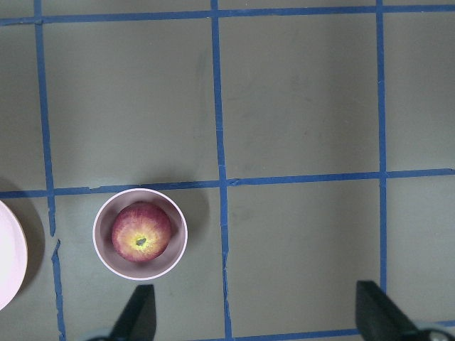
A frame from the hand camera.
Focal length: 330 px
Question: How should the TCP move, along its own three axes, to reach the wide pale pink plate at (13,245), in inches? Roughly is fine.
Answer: left by 13 in, down by 3 in, forward by 12 in

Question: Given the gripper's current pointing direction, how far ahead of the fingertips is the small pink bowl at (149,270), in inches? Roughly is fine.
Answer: 11 in

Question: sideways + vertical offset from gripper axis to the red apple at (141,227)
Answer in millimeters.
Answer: left by 124 mm, down by 39 mm

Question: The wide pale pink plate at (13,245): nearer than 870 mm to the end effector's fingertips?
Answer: yes

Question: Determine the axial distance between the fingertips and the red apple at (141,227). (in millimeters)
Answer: 249 mm

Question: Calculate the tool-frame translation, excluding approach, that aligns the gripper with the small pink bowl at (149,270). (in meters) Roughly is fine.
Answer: left by 0.12 m, down by 0.10 m

